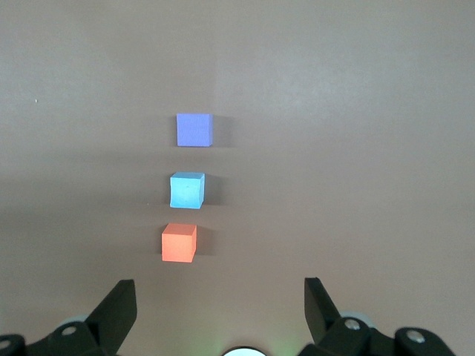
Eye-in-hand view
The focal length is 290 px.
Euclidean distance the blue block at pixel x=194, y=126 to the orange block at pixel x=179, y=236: 22.6 cm
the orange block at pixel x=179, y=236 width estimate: 6.8 cm
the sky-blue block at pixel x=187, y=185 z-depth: 55.6 cm
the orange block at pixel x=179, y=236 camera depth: 58.4 cm
